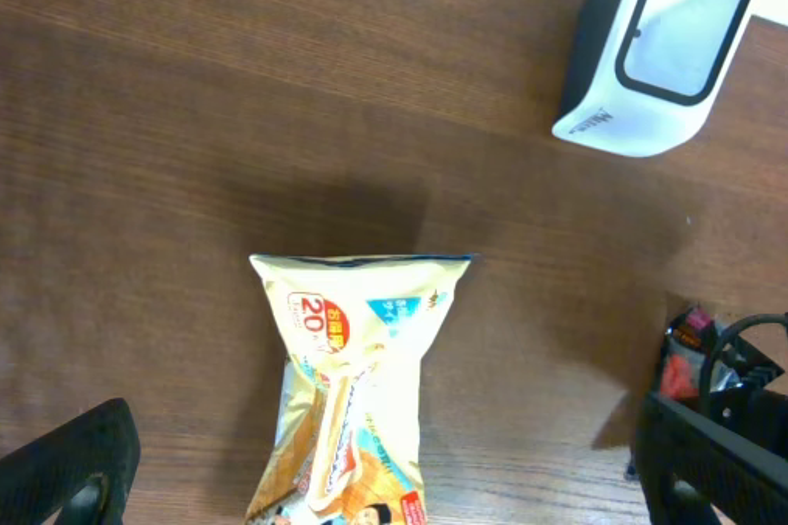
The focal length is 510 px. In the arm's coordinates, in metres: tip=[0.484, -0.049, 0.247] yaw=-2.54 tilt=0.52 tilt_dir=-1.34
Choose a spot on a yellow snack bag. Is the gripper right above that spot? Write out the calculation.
Yellow snack bag: pixel (361, 306)
Where the gripper would land: (316, 316)
Offset right in the picture ≈ 0.025 m
Offset up in the picture ≈ 0.005 m
Picture right, in the arm's axes = (cos(yaw), sin(yaw)) = (cos(-2.54), sin(-2.54)) = (-0.824, -0.566)
Picture up, in the arm's axes = (-sin(yaw), cos(yaw)) = (0.566, -0.824)
Move = offset right * picture right + offset up * picture up = 0.025 * (-0.824, -0.566) + 0.005 * (0.566, -0.824) = (-0.018, -0.018) m
Goal = tip + move = (0.484, -0.049) + (-0.018, -0.018) = (0.466, -0.067) m
Length of the move = sqrt((-0.018)^2 + (-0.018)^2) = 0.025 m
Lined up (within 0.02 m)? 0.025 >= 0.02, so no
